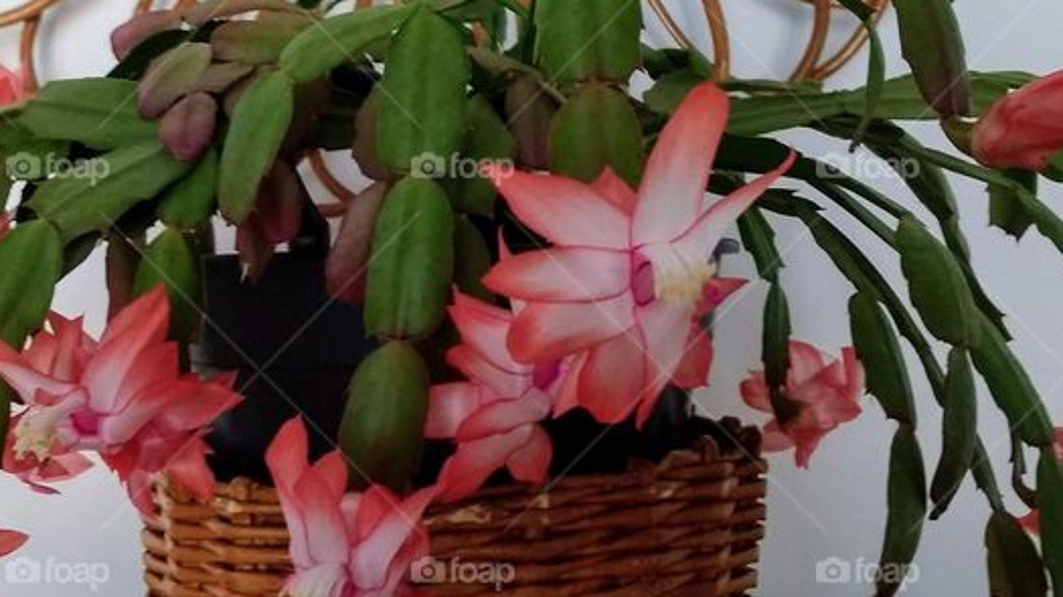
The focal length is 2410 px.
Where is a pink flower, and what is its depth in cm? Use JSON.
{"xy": [626, 266], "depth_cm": 54.1}
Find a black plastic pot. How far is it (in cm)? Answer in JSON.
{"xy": [320, 367], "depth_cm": 66.2}
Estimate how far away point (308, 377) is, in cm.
66.3
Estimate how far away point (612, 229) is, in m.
0.539
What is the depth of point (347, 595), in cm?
56.9
